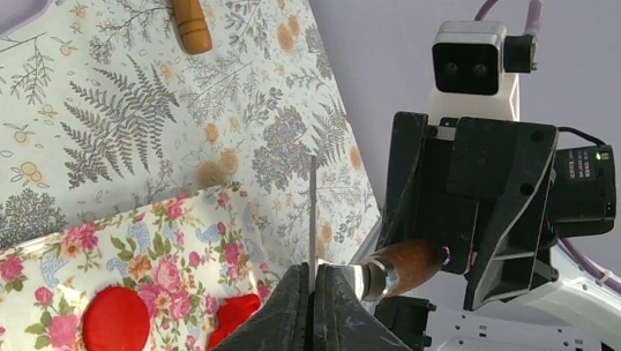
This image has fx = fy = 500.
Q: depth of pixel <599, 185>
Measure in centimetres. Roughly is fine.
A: 35 cm
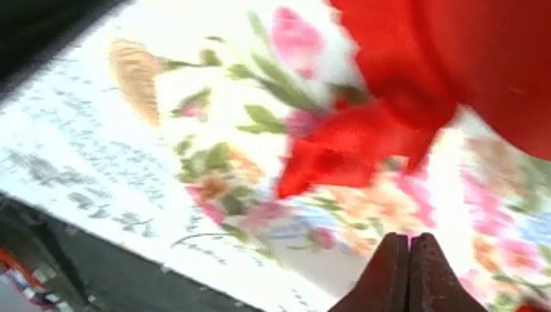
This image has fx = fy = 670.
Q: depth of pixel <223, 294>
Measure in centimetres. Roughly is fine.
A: 31 cm
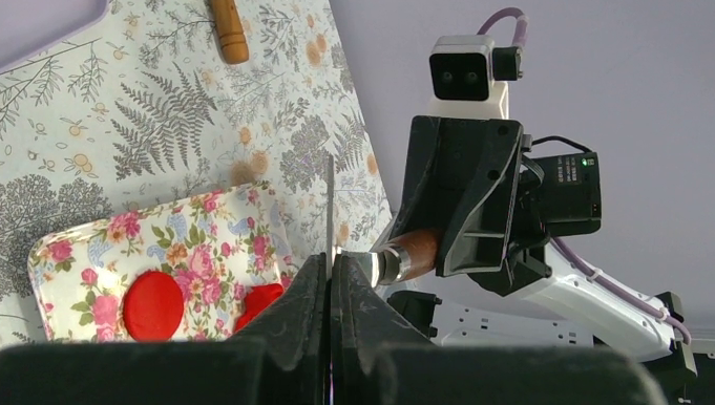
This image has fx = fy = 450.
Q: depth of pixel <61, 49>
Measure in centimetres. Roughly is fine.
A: 35 cm
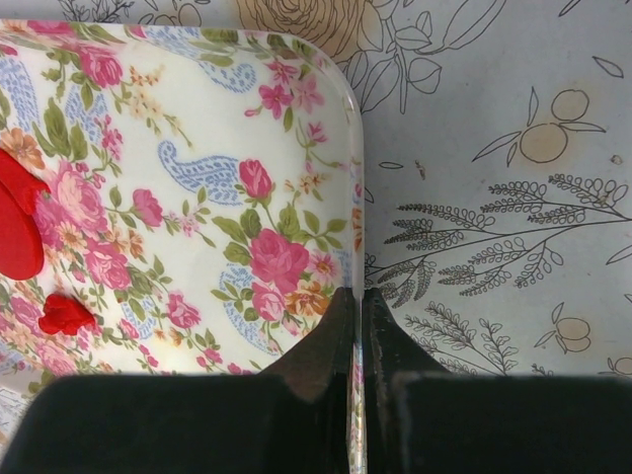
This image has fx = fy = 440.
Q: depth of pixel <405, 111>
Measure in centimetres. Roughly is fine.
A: 12 cm
